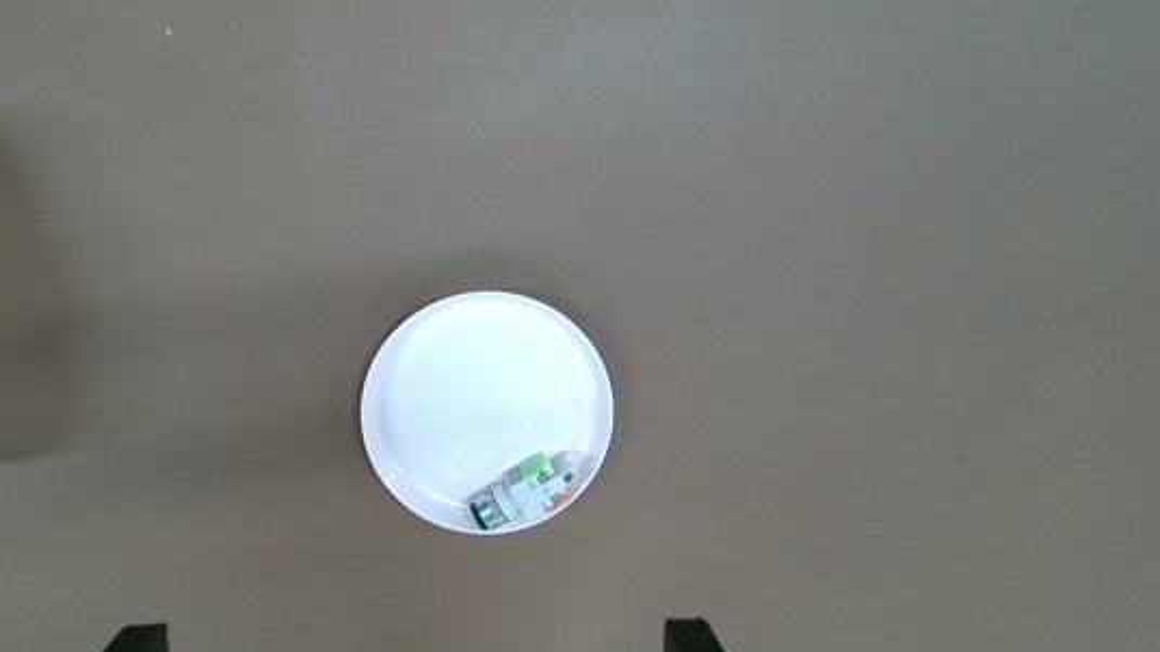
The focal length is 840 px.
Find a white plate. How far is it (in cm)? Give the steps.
Location: (483, 382)
Opposite edges: (362, 413), (611, 413)
Apparent size = 611 − 362 = 249 px
Real size ≈ 18.3 cm
Depth = focal length × real size / apparent size = 840 × 18.3 / 249 = 61.7 cm
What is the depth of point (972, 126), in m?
0.592
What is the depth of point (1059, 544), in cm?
65.8
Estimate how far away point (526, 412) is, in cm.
62.7
